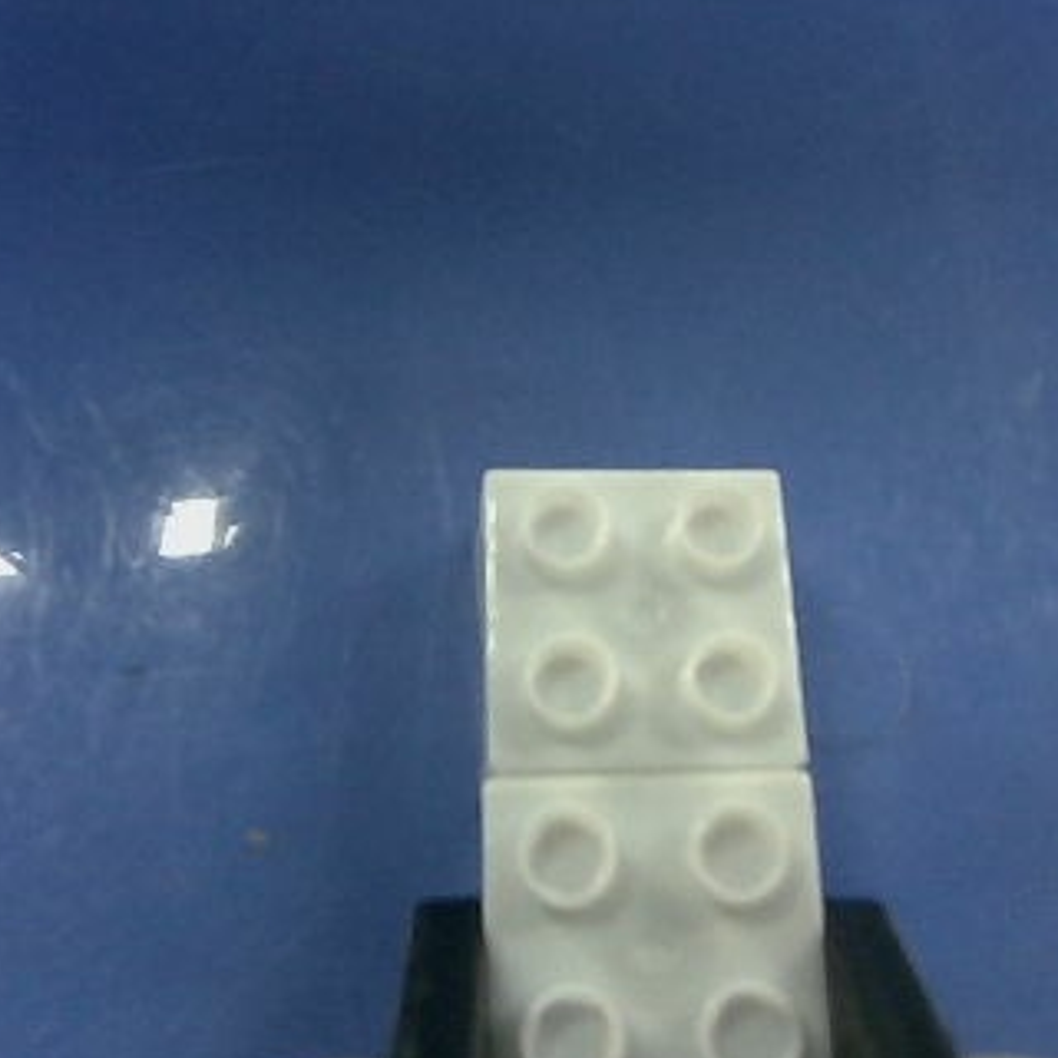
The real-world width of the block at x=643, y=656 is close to 3.1 centimetres.
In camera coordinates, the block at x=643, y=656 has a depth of 15.5 centimetres.
